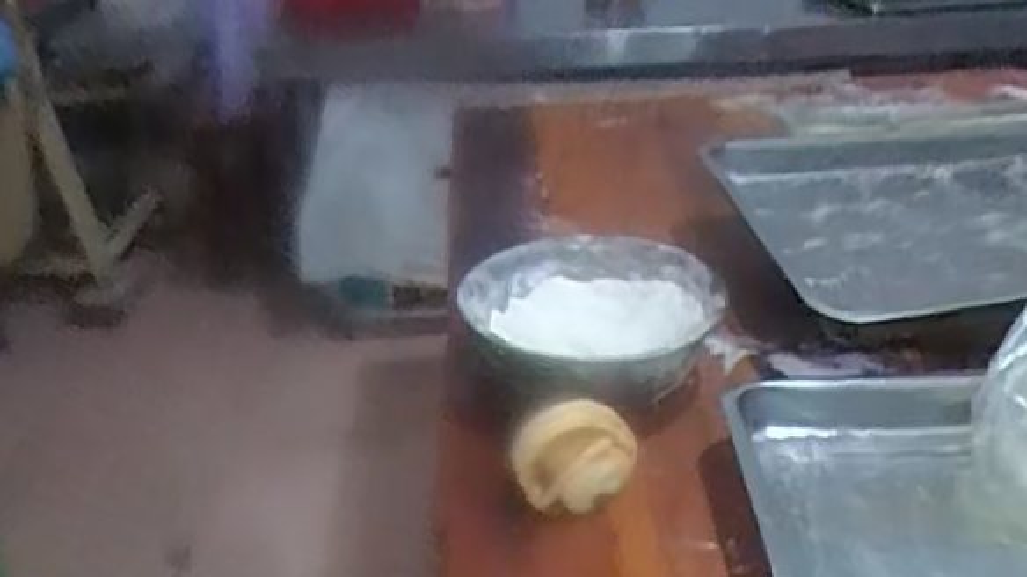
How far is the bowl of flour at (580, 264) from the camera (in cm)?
89.8
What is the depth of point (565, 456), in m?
0.706
